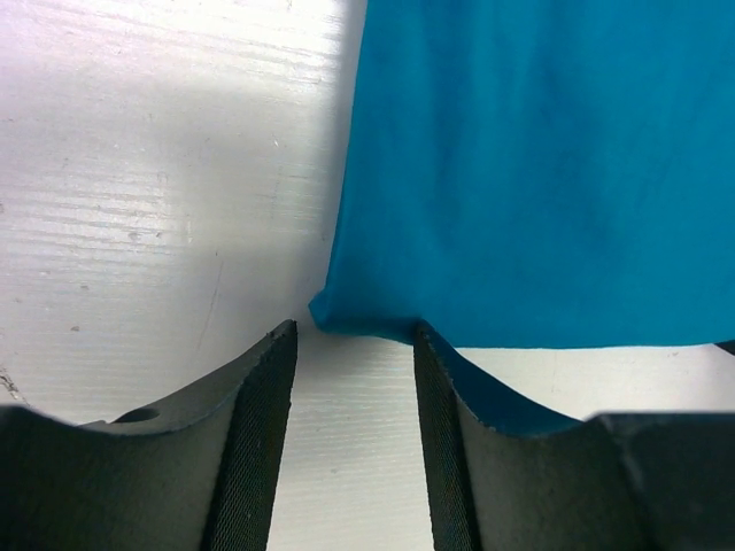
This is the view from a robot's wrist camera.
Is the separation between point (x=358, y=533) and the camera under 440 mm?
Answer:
Yes.
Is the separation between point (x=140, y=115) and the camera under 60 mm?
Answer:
No.
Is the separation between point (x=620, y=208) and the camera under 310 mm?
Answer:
Yes.
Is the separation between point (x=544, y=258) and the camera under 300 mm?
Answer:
Yes.
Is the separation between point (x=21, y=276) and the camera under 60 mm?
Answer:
No.
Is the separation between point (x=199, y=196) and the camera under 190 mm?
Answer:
Yes.
